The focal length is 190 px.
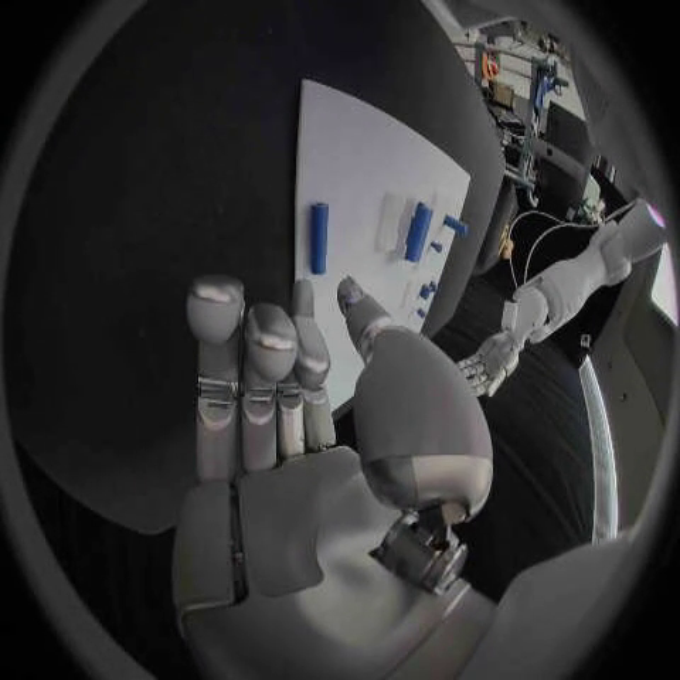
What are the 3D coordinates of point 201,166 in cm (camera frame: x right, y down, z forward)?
(-8.3, -8.6, 8.3)

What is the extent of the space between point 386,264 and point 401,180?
90 millimetres

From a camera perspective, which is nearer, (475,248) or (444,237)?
(444,237)

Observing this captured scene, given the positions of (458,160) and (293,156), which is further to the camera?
(458,160)

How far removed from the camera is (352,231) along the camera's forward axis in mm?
185

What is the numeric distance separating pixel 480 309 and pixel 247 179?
245.7cm

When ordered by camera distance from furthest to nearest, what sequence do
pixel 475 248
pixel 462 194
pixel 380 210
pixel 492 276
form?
pixel 492 276 → pixel 475 248 → pixel 462 194 → pixel 380 210

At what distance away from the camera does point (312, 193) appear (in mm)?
139

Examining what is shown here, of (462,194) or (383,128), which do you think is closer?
(383,128)

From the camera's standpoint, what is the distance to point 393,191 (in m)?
0.187

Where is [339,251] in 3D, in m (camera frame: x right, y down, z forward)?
(0.005, -0.073, 0.188)

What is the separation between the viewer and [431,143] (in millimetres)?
183

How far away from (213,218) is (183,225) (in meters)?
0.021

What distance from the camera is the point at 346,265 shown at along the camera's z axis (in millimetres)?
204

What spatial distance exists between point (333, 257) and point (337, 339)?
0.098 m

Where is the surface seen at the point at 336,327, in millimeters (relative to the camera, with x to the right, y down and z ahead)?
(3, -12, 246)

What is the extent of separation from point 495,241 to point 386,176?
1.544 metres

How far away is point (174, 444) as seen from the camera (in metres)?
0.163

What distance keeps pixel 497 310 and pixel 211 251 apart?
9.141 feet

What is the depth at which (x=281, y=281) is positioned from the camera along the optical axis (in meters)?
0.167

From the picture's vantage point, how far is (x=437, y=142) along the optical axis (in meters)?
0.188

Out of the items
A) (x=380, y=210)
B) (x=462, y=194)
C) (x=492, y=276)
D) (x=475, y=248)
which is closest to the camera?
(x=380, y=210)

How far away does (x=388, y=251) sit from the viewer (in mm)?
236
